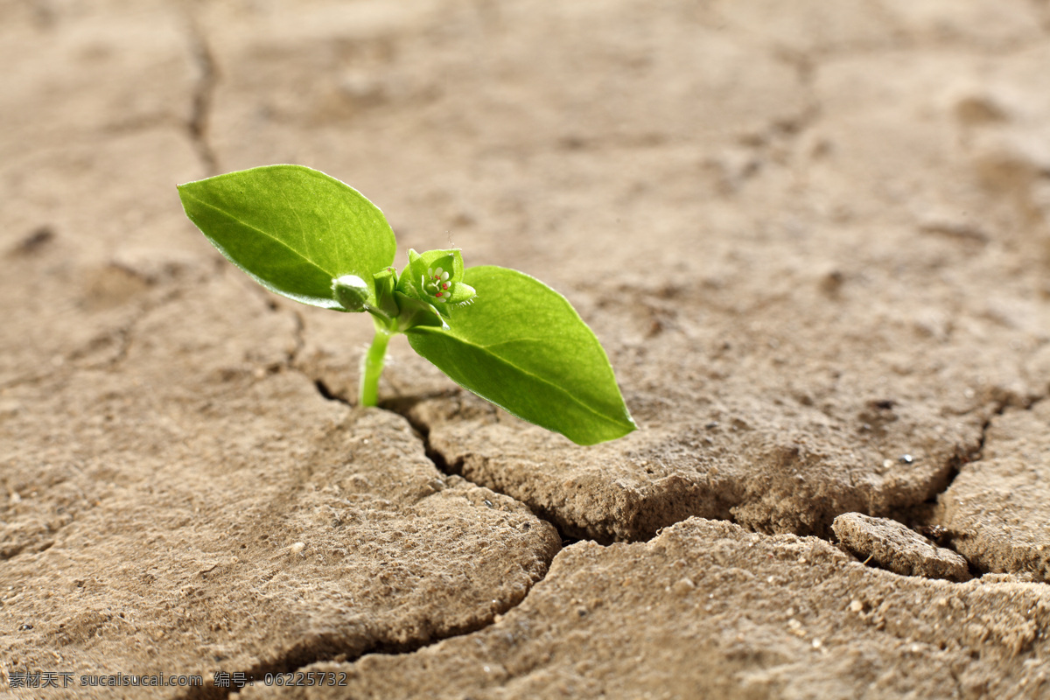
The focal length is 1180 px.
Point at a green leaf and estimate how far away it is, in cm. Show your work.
Location: (528, 357)
Edge pixels: (452, 309), (633, 428)
Size in pixels = √((633 − 452)² + (428 − 309)²) = 217 px
Real size ≈ 1.7 cm
Distance from the camera = focal length × real size / size in pixels = 1180 × 1.7 / 217 = 9.2 cm
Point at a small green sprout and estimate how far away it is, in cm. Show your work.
Location: (415, 300)
Edge pixels: (188, 184), (632, 420)
Size in pixels = √((632 − 188)² + (420 − 184)²) = 503 px
Real size ≈ 3.9 cm
Distance from the camera = focal length × real size / size in pixels = 1180 × 3.9 / 503 = 9.1 cm
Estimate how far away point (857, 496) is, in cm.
9.8
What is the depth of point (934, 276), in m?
0.123
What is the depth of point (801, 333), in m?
0.115
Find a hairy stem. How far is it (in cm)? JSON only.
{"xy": [374, 367], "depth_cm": 10.2}
